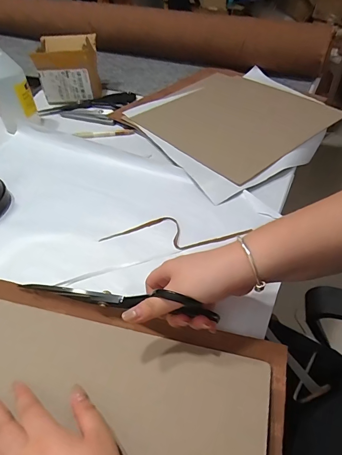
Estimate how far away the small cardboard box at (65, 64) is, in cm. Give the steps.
Endpoints: (30, 56), (96, 56)
Actual span ≈ 16.0 cm
Apparent span = 96 - 30 = 66 px
Focal length ≈ 330 px
Depth = focal length × actual span / apparent span = 330 × 16.0 / 66 = 80.0 cm
